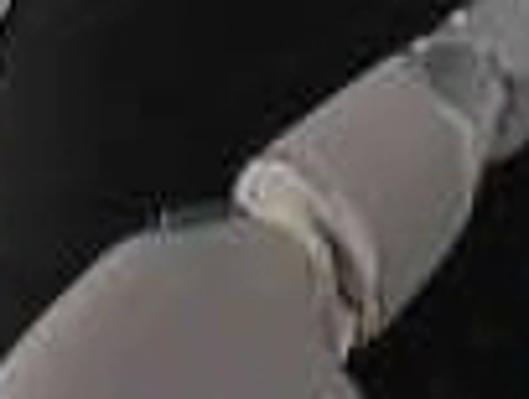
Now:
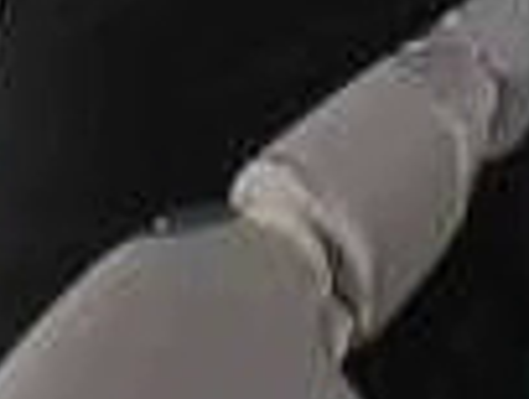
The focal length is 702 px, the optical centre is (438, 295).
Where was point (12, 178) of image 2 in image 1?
[23, 180]
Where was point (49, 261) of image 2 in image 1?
[60, 264]
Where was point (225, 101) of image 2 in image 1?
[235, 102]
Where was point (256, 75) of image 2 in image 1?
[266, 76]
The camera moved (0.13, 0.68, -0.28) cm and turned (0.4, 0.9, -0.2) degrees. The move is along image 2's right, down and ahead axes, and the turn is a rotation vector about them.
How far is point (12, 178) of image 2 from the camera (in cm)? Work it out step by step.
Same point in image 1: (23, 180)
Lens distortion: too large to triangulate
Estimated depth: about 103.7 cm
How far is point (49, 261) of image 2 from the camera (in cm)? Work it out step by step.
Same point in image 1: (60, 264)
Lens distortion: too large to triangulate
Estimated depth: about 90.7 cm
